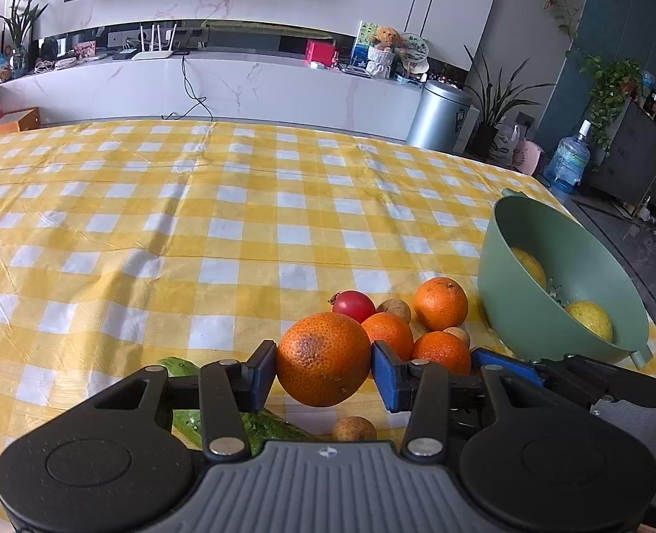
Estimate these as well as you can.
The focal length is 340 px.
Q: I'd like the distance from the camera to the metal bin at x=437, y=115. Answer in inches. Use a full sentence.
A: Along the camera's viewing axis, the metal bin at x=437, y=115 is 57.0 inches out.
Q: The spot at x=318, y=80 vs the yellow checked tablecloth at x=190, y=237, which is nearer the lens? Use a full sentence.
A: In the comparison between the spot at x=318, y=80 and the yellow checked tablecloth at x=190, y=237, the closer to the camera is the yellow checked tablecloth at x=190, y=237.
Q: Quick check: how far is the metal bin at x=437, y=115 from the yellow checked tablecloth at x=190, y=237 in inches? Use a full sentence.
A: The distance of the metal bin at x=437, y=115 from the yellow checked tablecloth at x=190, y=237 is about 59.5 inches.
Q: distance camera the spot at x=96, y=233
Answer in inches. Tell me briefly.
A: The camera depth at the spot at x=96, y=233 is 10.0 inches.
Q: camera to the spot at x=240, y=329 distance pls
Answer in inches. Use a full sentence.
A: The camera sees the spot at x=240, y=329 at a depth of 8.7 inches.
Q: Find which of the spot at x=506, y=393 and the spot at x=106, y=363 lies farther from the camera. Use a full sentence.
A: Of the spot at x=506, y=393 and the spot at x=106, y=363, the one sitting further away is the spot at x=106, y=363.
